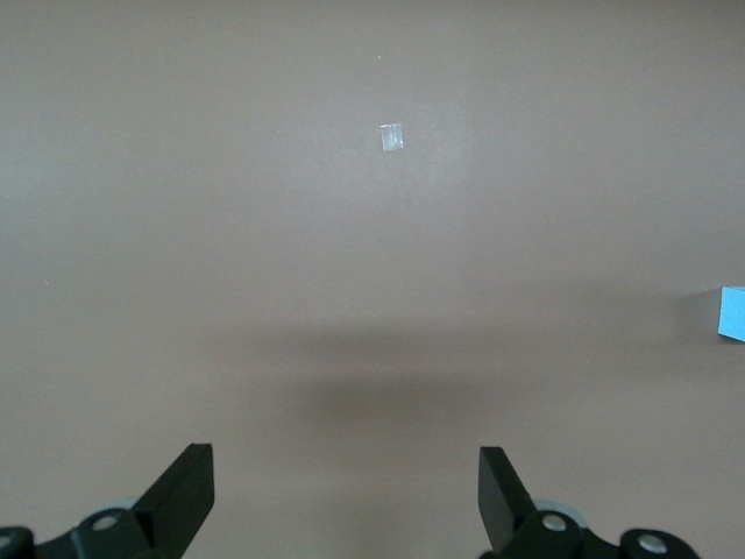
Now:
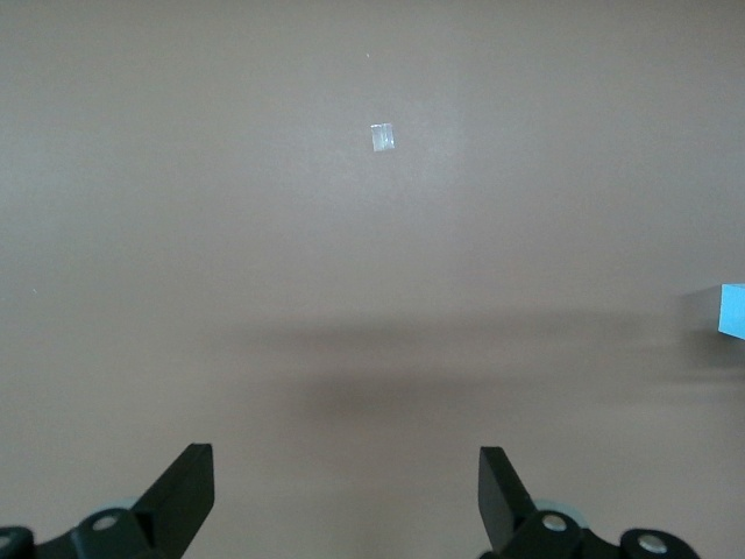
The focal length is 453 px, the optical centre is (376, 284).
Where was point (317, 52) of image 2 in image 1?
[329, 53]
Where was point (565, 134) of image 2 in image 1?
[570, 137]
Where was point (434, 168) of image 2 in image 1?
[442, 168]
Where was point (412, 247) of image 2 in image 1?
[419, 246]
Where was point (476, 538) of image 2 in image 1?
[477, 538]
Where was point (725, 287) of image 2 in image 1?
[726, 289]
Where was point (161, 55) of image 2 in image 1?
[175, 52]
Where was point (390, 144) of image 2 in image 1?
[399, 144]
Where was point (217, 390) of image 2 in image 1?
[222, 385]
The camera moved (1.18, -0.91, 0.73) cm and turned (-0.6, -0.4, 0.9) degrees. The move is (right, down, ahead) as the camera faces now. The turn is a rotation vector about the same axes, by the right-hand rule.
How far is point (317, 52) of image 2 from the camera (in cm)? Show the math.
In image 1: (329, 53)
Lens distortion: small
Without the rotation = (329, 53) rotated by (0.6, 0.4, -0.9) degrees = (328, 48)
Parallax in x = 328 - 317 = 11 px
Pixels from centre = 328 - 376 = -48 px
Depth = (focal length * move right - pixels from centre * move ahead) / parallax = (453 * 1.18 - (-48) * 0.73) / 11 = (534.54 - (-35.04)) / 11 = 569.58 / 11 = 51.8 cm
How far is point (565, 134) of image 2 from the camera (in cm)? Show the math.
In image 1: (570, 137)
Lens distortion: small
Without the rotation = (570, 137) rotated by (0.6, 0.4, -0.9) degrees = (572, 128)
Parallax in x = 572 - 565 = 7 px, too small to triangulate
Depth by eye ≈ 52.5 cm
